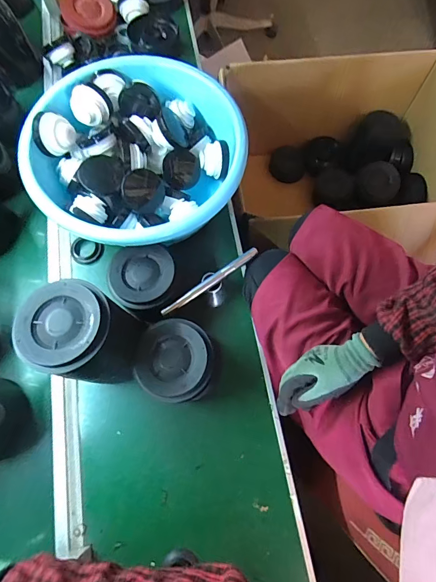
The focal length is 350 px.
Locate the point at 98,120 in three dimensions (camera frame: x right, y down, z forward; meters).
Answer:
(-0.214, -0.314, 0.644)

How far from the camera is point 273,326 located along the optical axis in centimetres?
57.9

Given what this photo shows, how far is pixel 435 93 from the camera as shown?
899mm

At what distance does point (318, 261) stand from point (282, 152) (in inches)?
27.33

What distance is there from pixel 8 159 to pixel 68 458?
558mm

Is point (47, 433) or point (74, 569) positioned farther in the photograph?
point (47, 433)

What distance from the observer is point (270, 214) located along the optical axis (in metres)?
1.235

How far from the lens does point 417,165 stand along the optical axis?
1067mm

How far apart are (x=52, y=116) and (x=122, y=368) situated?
443 millimetres

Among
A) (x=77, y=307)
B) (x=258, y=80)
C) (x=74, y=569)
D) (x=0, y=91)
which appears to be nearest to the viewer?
(x=74, y=569)

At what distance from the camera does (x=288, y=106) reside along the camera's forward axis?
1017 millimetres

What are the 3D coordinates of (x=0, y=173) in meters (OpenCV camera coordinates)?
(-0.415, -0.231, 0.696)

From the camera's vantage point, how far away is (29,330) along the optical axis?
17.95 inches

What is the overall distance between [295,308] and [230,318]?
0.465 feet

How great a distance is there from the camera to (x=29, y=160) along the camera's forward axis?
580 mm

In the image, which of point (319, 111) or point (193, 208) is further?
point (319, 111)

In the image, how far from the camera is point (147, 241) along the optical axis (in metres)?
0.566

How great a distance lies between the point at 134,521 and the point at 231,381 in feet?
0.839

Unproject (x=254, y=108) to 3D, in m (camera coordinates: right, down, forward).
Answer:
(0.116, -0.550, 1.025)

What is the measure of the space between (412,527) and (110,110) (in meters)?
0.725

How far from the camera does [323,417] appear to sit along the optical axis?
53.8 centimetres

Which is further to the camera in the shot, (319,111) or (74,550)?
(319,111)

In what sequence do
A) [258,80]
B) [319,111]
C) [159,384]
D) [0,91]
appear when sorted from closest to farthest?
1. [159,384]
2. [0,91]
3. [258,80]
4. [319,111]
